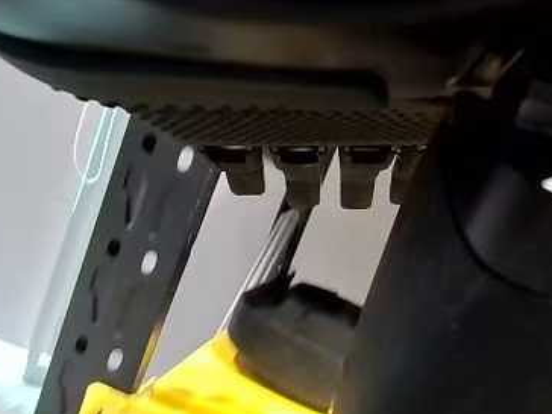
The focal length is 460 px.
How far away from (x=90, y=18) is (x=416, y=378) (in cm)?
6.1

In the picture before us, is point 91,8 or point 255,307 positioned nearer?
point 91,8

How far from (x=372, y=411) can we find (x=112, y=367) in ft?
0.834

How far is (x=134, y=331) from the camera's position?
28.3cm

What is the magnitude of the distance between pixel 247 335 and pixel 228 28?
1.020ft

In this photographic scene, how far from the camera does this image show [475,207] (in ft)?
0.181

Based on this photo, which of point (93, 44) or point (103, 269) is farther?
point (103, 269)

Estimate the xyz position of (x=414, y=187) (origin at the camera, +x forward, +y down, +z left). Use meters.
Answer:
(0.066, -0.003, -0.020)

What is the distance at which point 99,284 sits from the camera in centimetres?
29.2

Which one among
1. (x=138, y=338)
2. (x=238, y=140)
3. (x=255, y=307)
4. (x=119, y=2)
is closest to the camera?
(x=119, y=2)

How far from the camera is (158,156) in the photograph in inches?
11.24

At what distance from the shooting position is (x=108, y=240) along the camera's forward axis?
292 millimetres

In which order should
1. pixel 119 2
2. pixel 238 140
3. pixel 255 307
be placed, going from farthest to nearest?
1. pixel 255 307
2. pixel 238 140
3. pixel 119 2

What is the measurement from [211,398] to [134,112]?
0.852 feet

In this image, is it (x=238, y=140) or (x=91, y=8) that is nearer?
(x=91, y=8)

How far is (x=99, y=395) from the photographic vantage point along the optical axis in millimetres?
289

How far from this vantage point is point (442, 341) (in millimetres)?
60

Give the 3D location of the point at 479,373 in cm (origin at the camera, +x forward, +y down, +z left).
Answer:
(5.8, 2.3, -2.8)

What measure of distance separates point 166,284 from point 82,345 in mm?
69

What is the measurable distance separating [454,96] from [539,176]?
0.056ft

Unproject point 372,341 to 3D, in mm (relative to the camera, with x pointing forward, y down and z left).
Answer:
(71, 22, -15)

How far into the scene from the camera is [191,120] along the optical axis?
86 millimetres

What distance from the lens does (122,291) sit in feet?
0.940
